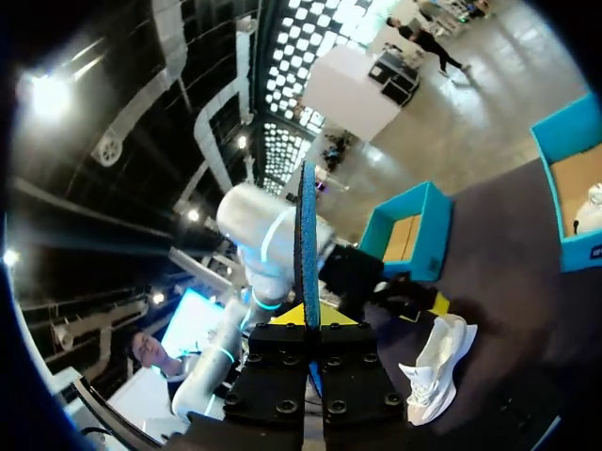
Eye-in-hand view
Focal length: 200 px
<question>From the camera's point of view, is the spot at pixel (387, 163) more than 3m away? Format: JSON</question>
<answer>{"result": true}</answer>
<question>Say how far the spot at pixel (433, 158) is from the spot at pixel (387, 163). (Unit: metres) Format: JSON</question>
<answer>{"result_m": 1.60}</answer>
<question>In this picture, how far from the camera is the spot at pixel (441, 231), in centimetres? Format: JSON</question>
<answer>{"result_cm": 55}</answer>
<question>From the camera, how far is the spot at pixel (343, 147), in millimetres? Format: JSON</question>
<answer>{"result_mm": 6973}</answer>
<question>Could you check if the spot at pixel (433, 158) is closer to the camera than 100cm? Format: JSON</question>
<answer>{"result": false}</answer>
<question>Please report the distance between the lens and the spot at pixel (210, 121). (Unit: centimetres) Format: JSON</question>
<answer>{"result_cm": 497}</answer>
